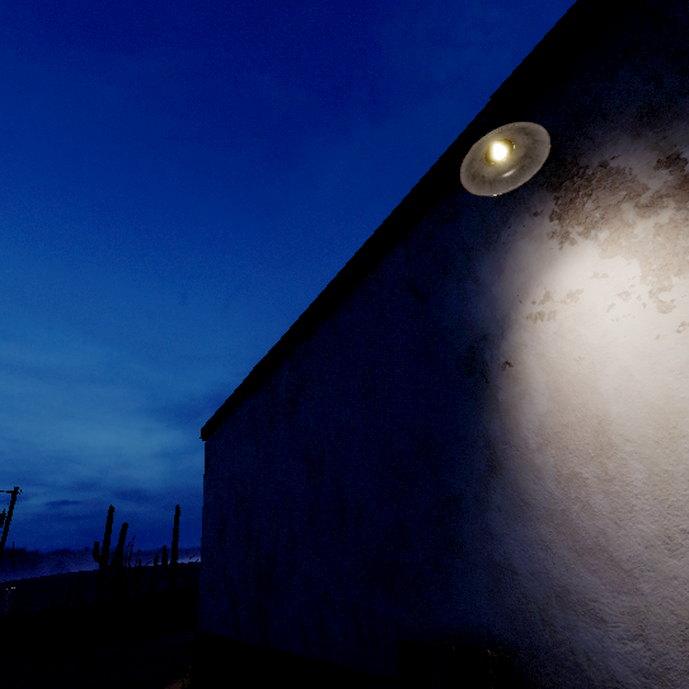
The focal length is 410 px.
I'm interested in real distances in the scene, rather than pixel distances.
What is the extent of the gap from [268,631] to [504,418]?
4.12 meters

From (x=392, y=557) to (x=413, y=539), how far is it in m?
0.31

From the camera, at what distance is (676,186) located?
1.80 metres

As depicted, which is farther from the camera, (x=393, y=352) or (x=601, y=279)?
(x=393, y=352)

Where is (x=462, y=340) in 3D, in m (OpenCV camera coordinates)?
(0.83, -0.04, 2.83)

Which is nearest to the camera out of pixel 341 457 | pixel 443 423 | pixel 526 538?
pixel 526 538

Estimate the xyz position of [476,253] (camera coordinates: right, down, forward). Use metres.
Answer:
(0.93, -0.64, 2.81)

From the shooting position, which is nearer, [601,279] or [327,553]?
[601,279]

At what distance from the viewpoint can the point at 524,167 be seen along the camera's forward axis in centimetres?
214

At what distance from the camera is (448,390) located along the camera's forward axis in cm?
289

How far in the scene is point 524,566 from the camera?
2264 mm

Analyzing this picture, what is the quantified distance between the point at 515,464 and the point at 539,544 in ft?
1.34

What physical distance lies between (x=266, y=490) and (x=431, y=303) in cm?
365

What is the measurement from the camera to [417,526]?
300 cm

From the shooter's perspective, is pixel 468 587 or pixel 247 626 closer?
pixel 468 587

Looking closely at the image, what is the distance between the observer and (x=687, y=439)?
5.56ft

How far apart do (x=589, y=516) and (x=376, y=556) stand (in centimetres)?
185

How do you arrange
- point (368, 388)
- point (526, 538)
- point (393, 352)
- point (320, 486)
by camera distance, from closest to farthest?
point (526, 538) < point (393, 352) < point (368, 388) < point (320, 486)

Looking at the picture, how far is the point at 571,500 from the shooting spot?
2080 mm

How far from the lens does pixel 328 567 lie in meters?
3.95

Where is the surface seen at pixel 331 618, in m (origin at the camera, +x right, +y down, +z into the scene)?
(-0.11, 2.45, 3.81)

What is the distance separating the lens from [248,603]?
550 centimetres

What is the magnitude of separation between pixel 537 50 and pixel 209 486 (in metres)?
7.98
